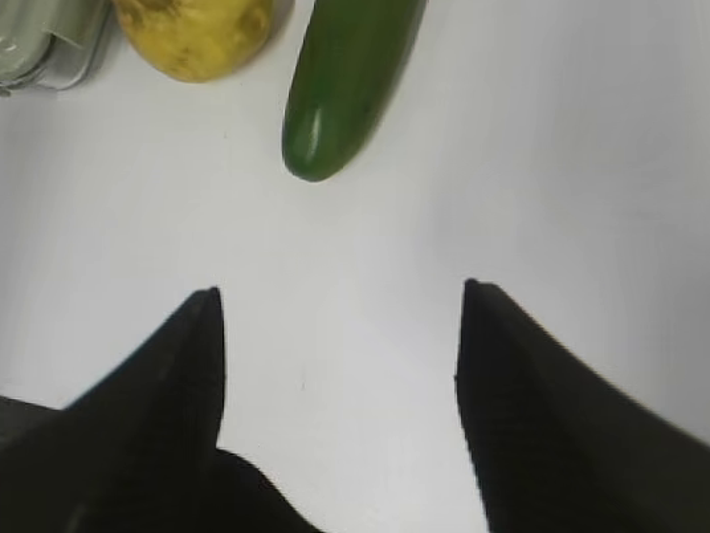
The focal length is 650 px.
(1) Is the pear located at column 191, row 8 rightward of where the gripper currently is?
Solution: no
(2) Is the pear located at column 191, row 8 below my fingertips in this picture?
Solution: no
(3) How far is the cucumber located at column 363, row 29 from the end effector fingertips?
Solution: approximately 19.7 centimeters
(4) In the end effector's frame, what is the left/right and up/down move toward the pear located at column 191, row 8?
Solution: left: 6.2 centimeters; up: 2.7 centimeters
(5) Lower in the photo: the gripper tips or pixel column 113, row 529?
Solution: pixel column 113, row 529
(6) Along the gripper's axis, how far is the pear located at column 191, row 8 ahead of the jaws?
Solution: approximately 20.0 centimeters
